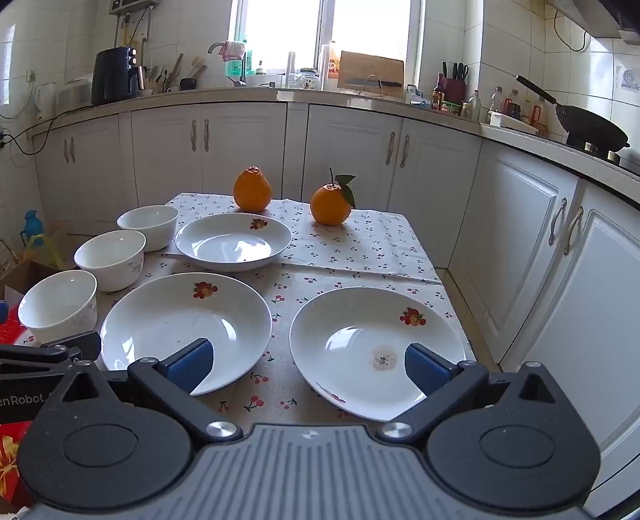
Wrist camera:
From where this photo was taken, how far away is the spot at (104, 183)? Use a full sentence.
Seen from the camera, the spot at (104, 183) lies at a depth of 1.25 m.

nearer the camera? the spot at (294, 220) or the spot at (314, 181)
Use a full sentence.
Looking at the spot at (294, 220) and the spot at (314, 181), what sits nearer the lens is the spot at (294, 220).

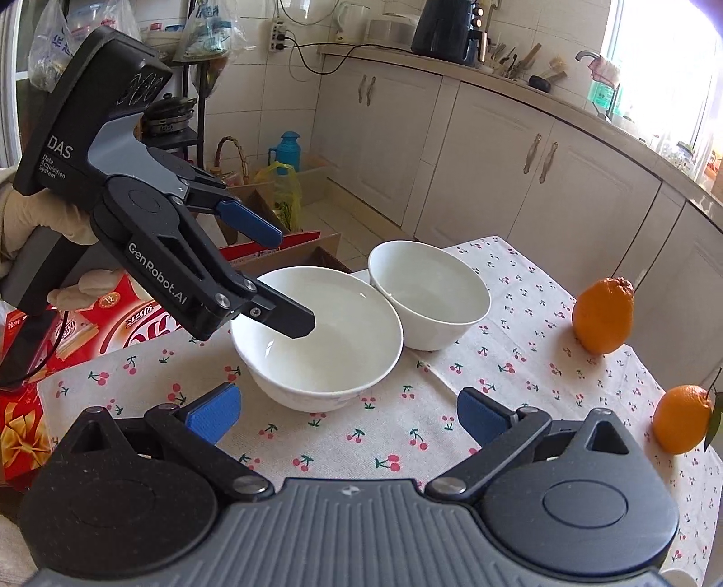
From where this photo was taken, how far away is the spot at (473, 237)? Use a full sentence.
Seen from the camera, the spot at (473, 237) lies at a depth of 1.15 m.

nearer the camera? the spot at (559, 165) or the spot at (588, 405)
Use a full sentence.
Looking at the spot at (559, 165) and the spot at (588, 405), what sits nearer the lens is the spot at (588, 405).

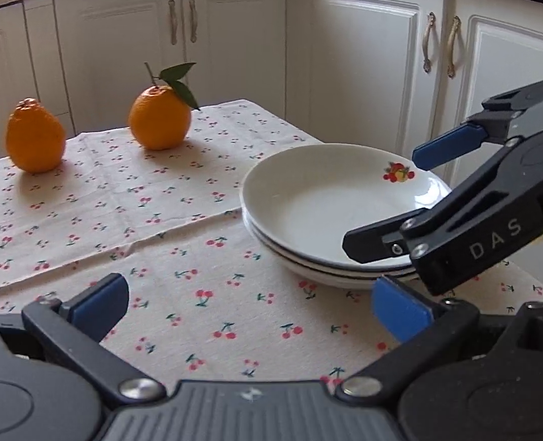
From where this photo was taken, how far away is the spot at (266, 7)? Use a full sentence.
Seen from the camera, the spot at (266, 7) lies at a depth of 1.12 m.

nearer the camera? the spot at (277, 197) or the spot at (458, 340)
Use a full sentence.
Looking at the spot at (277, 197) and the spot at (458, 340), what sits nearer the lens is the spot at (458, 340).

